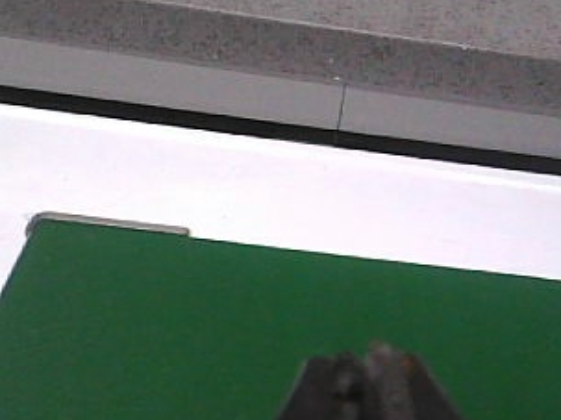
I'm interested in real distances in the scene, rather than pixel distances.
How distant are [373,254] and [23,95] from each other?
279 millimetres

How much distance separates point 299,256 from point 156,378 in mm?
103

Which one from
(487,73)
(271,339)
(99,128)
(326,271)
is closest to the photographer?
(271,339)

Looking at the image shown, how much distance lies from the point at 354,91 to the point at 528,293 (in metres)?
0.23

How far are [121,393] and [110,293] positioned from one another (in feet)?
0.19

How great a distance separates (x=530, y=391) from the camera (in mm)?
396

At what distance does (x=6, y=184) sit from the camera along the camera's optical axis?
0.59 meters

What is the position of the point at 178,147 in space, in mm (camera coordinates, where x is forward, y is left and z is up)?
(637, 70, 44)

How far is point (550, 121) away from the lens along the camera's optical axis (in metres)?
0.62

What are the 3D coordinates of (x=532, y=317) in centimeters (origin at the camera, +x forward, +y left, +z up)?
(43.3, -12.2, -5.2)

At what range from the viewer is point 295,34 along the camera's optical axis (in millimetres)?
599

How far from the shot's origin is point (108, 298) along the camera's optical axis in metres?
0.42

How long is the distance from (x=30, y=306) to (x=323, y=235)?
0.702 feet

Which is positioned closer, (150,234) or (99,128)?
(150,234)

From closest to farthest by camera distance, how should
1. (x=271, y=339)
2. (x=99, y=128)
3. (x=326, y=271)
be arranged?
(x=271, y=339)
(x=326, y=271)
(x=99, y=128)

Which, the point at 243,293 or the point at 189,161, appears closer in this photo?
the point at 243,293

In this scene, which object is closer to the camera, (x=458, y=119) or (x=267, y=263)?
(x=267, y=263)

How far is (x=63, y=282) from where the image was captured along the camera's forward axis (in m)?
0.43

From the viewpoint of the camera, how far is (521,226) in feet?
1.96

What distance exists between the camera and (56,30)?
62.1 cm

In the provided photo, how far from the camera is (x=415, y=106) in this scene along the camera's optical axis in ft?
2.06

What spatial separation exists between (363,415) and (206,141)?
54.8 centimetres

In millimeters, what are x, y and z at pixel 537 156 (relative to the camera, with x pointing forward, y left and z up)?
(643, -186, 39)
